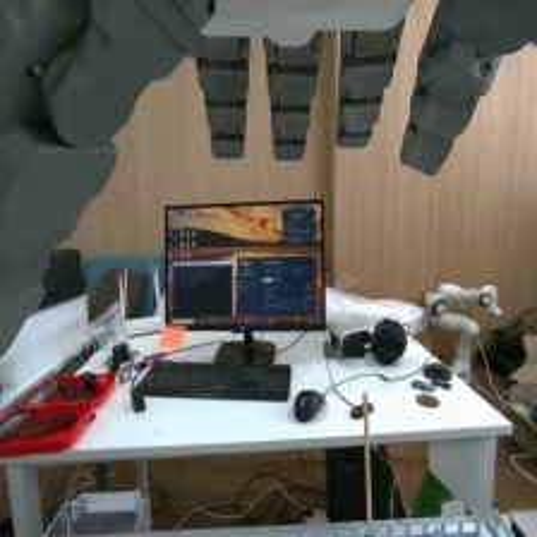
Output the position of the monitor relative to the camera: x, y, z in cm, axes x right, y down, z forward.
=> (-11.6, 0.0, 106.3)
